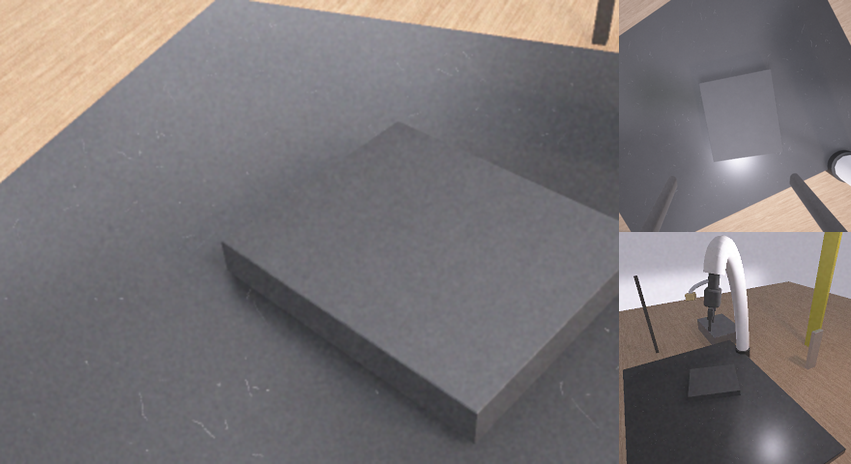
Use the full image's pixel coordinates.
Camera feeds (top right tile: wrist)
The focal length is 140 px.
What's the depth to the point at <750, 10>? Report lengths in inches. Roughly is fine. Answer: The point at <750, 10> sits about 16 in away.
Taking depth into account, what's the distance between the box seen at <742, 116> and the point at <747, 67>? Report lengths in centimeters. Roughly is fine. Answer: About 14 cm apart.
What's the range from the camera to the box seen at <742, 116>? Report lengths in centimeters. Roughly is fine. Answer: The camera is 40 cm from the box seen at <742, 116>.
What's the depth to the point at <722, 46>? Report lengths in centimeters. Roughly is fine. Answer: Looks like 41 cm.
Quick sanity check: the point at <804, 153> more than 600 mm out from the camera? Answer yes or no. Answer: No
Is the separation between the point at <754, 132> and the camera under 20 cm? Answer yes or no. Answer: No
